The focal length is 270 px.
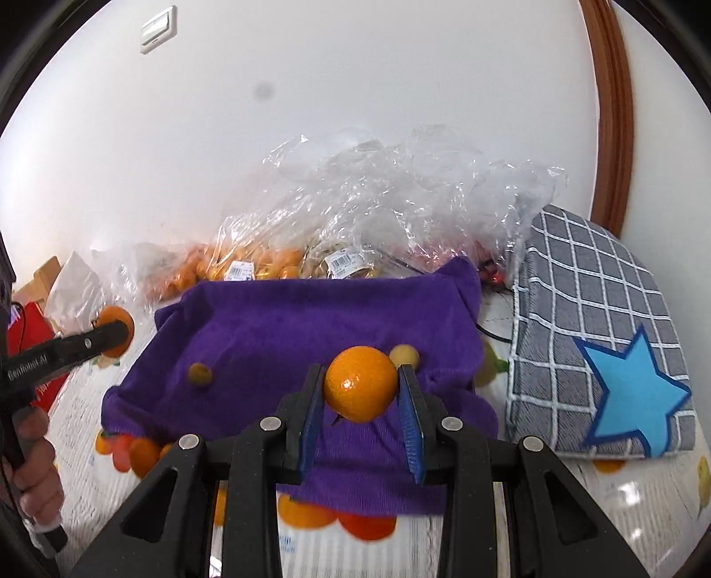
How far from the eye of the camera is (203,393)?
0.232 meters

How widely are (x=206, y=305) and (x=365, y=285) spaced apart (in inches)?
8.67

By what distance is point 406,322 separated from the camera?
11.31 inches

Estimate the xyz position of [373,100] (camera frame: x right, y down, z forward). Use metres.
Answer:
(0.019, -0.293, 0.320)

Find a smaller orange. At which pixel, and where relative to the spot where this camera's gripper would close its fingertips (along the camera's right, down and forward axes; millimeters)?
(361, 383), offset (-1, -4, -22)

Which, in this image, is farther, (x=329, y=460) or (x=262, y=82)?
(x=262, y=82)

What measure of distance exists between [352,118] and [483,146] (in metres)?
0.200

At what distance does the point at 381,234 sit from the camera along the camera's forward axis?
0.346m

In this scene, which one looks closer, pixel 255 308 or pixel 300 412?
pixel 300 412

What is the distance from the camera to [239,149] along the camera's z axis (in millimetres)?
362

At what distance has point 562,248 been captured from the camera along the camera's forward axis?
0.868ft

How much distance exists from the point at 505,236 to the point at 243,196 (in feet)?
1.232

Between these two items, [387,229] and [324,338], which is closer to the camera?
[324,338]

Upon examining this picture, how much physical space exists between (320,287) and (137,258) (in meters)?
0.312

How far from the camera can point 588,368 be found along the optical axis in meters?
0.181

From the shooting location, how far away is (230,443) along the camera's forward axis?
0.073m

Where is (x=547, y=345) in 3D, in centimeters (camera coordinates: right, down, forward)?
(17.6, 4.0, 21.3)

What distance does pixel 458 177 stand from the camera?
26.3 centimetres
